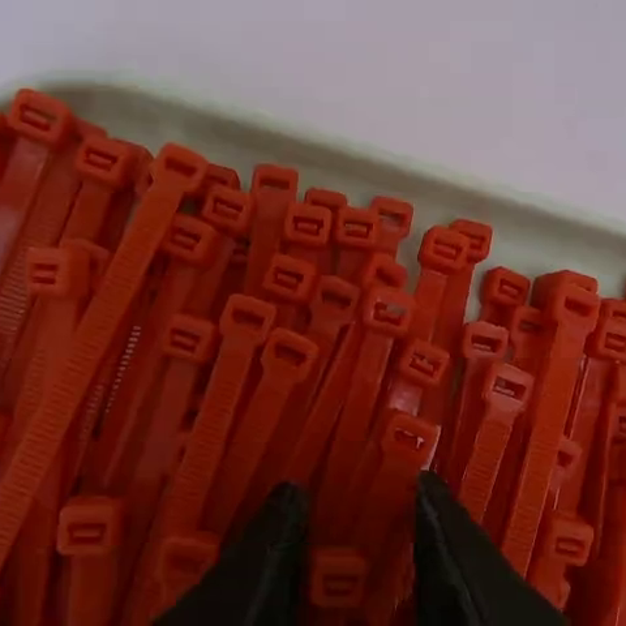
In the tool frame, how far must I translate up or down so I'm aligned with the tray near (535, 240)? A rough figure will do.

Move 4 cm up.

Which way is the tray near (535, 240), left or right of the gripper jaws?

Right, I think.

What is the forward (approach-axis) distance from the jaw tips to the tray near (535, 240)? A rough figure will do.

The tray near (535, 240): 4 cm.

